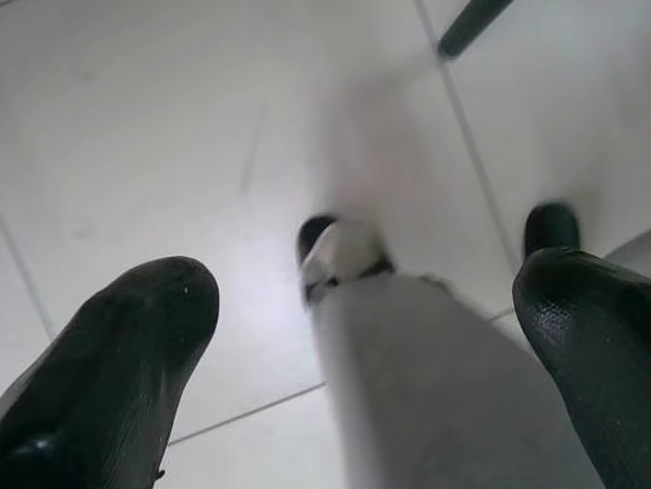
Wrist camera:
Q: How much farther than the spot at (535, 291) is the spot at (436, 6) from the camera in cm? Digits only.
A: 51.1
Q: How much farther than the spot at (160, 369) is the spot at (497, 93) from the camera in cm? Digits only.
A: 54.2
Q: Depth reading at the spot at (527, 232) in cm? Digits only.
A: 63.9
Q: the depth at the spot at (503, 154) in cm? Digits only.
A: 62.9
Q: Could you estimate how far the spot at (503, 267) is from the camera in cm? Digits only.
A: 63.8
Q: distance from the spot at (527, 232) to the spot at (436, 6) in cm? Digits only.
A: 29.9
